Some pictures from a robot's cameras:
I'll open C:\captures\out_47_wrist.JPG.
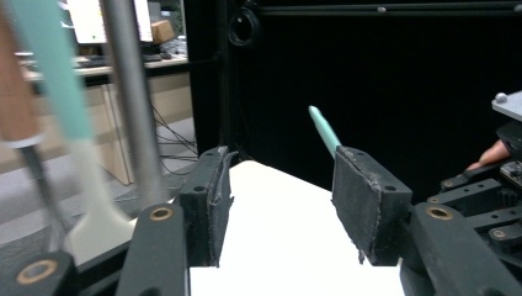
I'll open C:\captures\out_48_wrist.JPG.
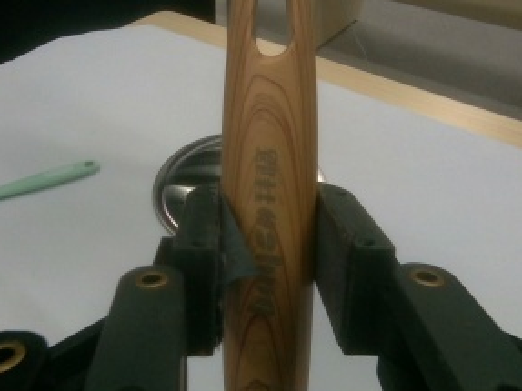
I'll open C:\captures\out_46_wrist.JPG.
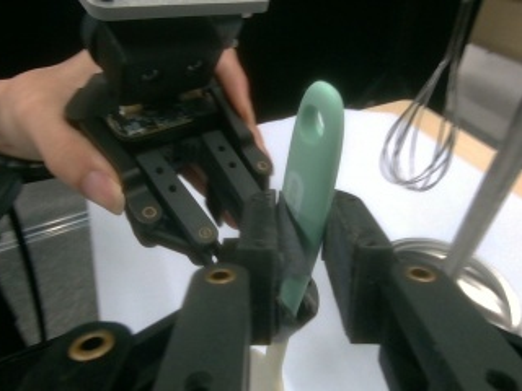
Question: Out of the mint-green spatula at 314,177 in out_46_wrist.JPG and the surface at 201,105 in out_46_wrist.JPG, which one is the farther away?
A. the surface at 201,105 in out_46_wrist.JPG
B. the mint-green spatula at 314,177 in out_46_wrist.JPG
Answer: A

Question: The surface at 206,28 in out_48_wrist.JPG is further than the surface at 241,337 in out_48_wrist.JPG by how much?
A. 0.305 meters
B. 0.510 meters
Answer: B

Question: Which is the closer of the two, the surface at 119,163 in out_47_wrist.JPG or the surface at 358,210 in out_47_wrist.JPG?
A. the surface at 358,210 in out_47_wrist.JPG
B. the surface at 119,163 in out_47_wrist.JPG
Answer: A

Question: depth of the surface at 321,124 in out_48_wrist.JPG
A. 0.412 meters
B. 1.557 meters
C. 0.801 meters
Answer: A

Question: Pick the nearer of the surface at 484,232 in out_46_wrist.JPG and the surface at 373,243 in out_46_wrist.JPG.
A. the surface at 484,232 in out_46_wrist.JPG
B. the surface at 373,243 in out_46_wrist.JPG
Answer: B

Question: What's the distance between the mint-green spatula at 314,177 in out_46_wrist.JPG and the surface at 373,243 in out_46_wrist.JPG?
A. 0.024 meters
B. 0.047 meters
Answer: A

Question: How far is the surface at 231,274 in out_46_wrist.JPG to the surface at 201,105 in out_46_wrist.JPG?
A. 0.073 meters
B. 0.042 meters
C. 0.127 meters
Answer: C

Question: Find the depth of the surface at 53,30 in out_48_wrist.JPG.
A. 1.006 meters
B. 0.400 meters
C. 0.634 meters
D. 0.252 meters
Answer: C

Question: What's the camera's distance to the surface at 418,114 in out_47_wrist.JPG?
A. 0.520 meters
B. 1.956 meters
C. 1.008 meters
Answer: C

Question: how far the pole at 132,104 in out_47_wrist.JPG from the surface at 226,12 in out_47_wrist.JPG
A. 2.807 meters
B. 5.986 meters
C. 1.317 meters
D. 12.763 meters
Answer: C

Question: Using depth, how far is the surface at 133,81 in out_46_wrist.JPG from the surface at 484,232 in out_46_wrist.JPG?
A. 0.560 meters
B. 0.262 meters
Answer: B

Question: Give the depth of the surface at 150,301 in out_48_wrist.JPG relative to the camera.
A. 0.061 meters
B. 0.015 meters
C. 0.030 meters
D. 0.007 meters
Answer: A

